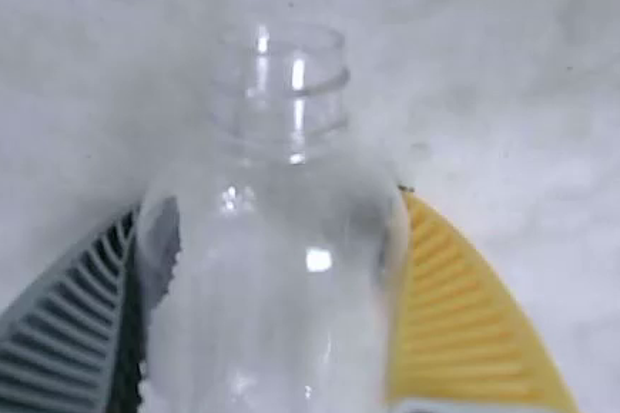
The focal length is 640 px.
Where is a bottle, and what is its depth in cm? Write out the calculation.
Pixel: (271, 232)
Opposite edges: (137, 239), (406, 239)
Span in the image = 406 − 137 = 269 px
True span ≈ 5.7 cm
Distance = focal length × true span / span in the image = 640 × 5.7 / 269 = 13.6 cm
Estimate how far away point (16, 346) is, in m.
0.111
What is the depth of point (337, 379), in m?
0.118
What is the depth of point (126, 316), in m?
0.122
